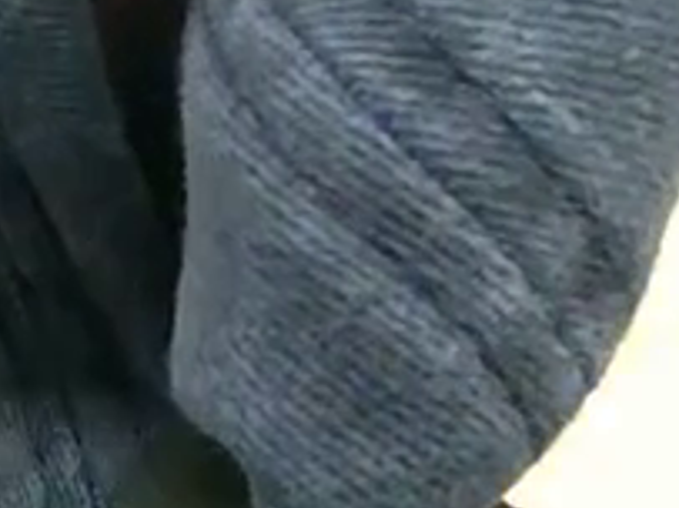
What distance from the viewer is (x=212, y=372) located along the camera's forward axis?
0.081 meters

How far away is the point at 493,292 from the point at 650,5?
2.6cm

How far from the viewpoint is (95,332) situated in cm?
14.1

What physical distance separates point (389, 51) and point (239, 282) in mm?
20

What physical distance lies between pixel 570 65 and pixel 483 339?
0.069ft

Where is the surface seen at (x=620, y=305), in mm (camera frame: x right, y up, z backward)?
(20, -4, -82)

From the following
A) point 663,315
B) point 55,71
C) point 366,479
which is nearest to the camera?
point 366,479

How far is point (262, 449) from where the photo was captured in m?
0.076

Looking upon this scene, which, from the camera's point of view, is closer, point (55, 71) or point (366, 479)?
point (366, 479)

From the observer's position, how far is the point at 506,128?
7.9 centimetres

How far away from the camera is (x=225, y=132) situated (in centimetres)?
8.4

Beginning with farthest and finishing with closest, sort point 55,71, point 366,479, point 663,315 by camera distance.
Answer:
point 663,315 > point 55,71 > point 366,479

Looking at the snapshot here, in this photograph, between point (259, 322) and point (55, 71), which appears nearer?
point (259, 322)

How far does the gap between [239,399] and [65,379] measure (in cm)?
6.8

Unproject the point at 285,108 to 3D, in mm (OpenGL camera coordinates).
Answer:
(-4, 11, -82)

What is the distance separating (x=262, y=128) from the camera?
8.3 cm

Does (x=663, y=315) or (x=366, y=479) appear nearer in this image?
(x=366, y=479)

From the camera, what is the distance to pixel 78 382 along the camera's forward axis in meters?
0.140

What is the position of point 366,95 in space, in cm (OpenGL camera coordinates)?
(0.2, 1.2, -8.0)

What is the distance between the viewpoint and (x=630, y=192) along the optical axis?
8.1 centimetres

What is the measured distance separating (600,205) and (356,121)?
0.060 ft

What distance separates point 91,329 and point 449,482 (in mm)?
79

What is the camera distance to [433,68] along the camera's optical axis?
0.080 m
